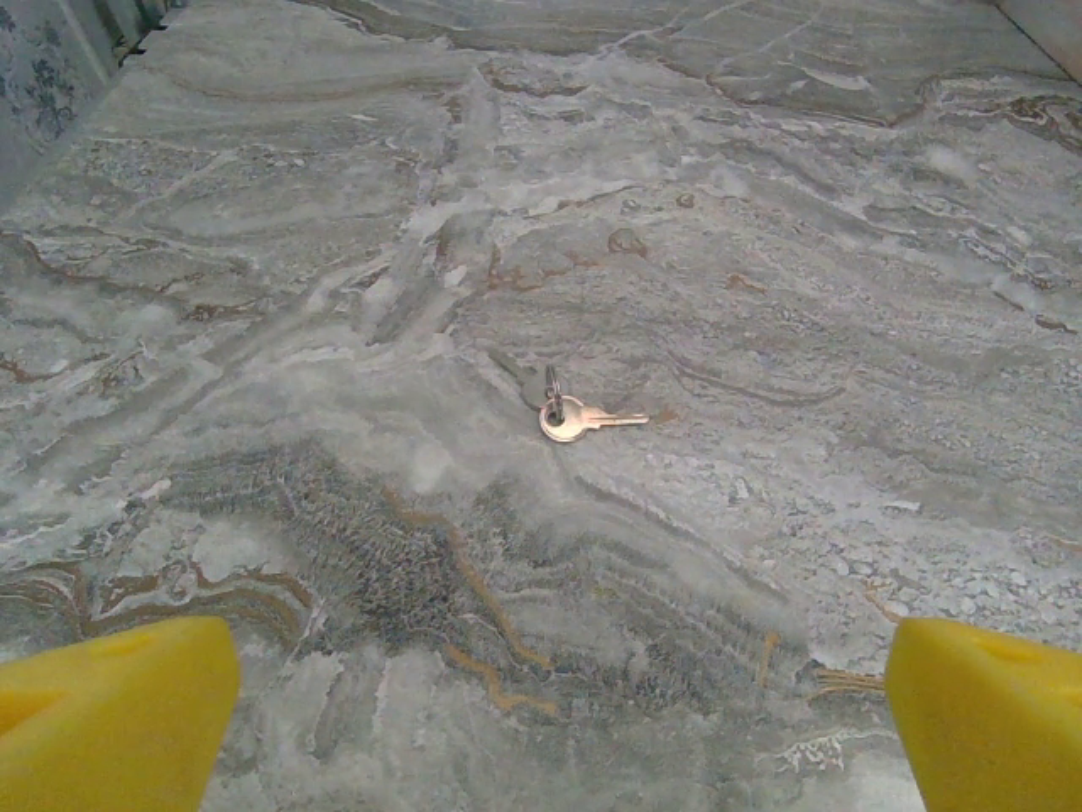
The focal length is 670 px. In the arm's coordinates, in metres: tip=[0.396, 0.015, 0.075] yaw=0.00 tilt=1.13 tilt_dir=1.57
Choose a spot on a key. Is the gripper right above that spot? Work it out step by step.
Key: pixel (580, 418)
Going straight down, the gripper lands at: (559, 750)
Gap right in the image: about 0.006 m
Gap up in the image: about 0.086 m
Image right, in the arm's axes = (cos(yaw), sin(yaw)) = (cos(0.00), sin(0.00)) = (1.000, 0.000)
Image up, in the arm's axes = (-sin(yaw), cos(yaw)) = (0.000, 1.000)
Move = gap right * image right + gap up * image up = 0.006 * (1.000, 0.000) + 0.086 * (0.000, 1.000) = (0.006, 0.086) m
Goal = tip + move = (0.396, 0.015) + (0.006, 0.086) = (0.402, 0.101) m
Length of the move = sqrt(0.006^2 + 0.086^2) = 0.086 m
Lined up (within 0.02 m)? 0.086 >= 0.02, so no
